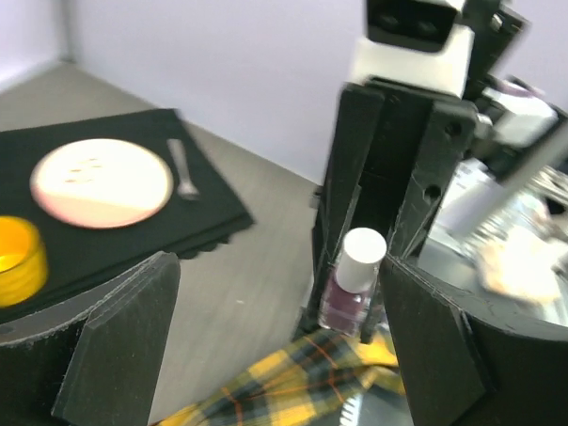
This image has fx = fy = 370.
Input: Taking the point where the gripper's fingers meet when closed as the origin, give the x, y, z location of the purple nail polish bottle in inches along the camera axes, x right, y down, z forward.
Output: [1.1, 0.8, 0.7]
